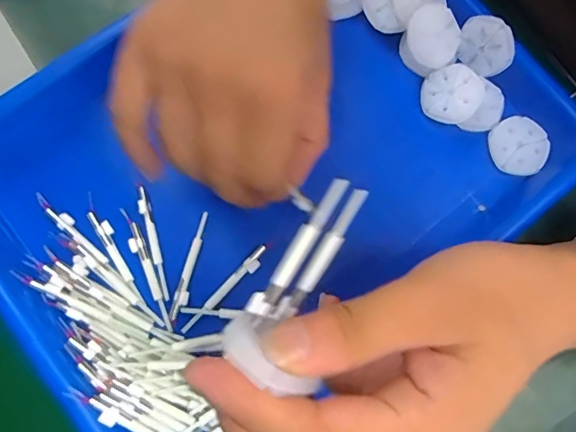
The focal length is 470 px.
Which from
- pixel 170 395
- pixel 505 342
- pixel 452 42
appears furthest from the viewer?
pixel 452 42

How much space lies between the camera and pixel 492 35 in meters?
0.28

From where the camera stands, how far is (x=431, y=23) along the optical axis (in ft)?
0.94

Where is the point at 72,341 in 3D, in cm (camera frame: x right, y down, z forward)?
(-11.2, 6.6, 26.4)

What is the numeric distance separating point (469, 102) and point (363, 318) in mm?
184

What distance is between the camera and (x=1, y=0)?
0.33 metres

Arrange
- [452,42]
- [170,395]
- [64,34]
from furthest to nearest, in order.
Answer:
1. [64,34]
2. [452,42]
3. [170,395]

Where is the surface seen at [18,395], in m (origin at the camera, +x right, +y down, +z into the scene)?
(-0.225, 0.152, 0.431)

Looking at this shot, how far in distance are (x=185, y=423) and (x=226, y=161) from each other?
0.14 metres

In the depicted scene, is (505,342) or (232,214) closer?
(505,342)

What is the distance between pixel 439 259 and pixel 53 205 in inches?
8.89

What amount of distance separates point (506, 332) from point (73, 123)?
0.26 m

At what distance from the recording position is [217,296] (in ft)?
0.92

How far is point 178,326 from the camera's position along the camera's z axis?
279mm

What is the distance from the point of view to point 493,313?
16.0 cm

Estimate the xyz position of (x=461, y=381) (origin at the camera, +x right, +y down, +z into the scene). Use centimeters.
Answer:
(5.8, 5.5, 15.4)

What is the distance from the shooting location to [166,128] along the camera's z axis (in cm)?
23.0

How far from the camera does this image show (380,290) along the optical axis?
0.566ft

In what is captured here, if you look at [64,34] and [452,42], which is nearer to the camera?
[452,42]

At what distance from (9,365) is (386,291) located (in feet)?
1.27

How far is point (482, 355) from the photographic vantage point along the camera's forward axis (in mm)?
156
